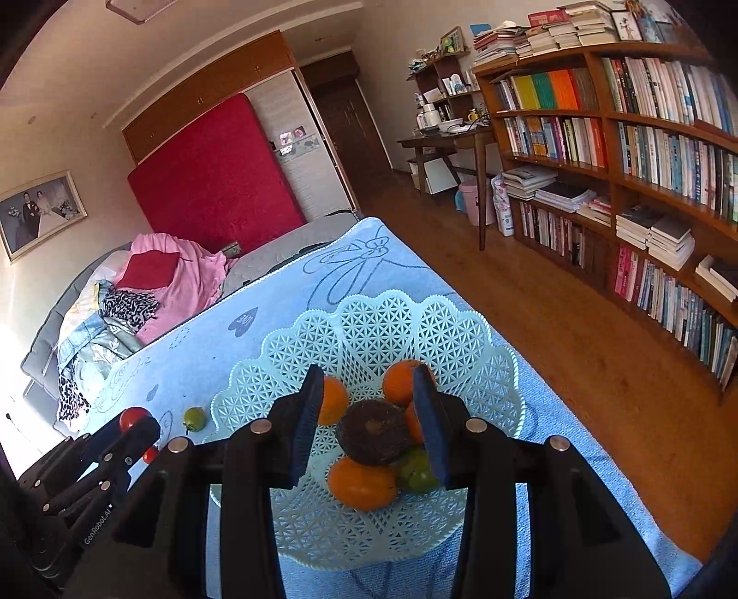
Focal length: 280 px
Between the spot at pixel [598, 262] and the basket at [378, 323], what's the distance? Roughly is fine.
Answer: 135 centimetres
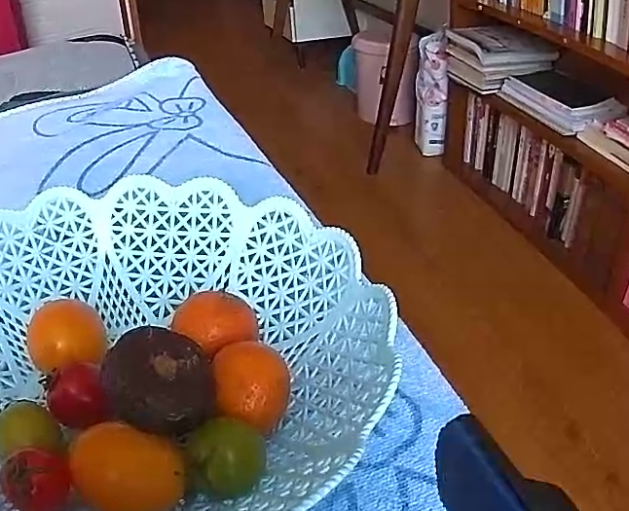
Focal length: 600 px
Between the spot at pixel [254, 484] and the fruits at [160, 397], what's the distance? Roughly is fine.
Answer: 5 centimetres
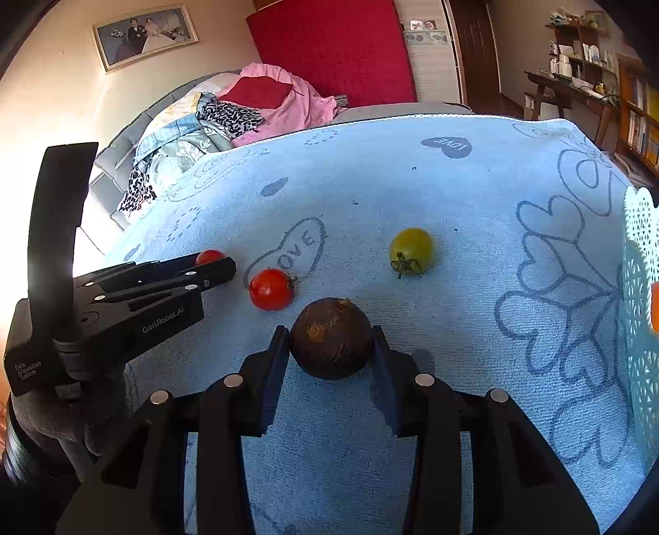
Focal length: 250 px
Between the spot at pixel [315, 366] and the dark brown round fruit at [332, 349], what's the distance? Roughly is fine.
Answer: 1 centimetre
